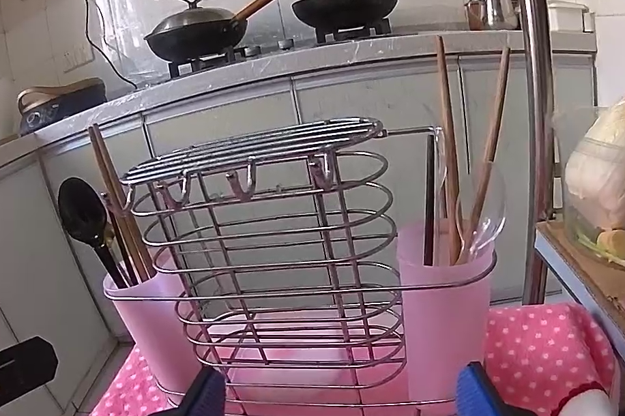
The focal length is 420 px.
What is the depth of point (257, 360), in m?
0.365
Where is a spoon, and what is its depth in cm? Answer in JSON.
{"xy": [83, 215], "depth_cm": 27.2}
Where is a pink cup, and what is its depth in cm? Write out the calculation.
Pixel: (443, 320)
Edges: (402, 313), (488, 313)
Size in the image = 488 - 402 = 86 px
Real size ~ 5.2 cm
Depth = focal length * real size / size in the image = 420 * 5.2 / 86 = 25.4 cm
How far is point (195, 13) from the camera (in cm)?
101.7
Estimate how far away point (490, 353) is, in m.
0.371
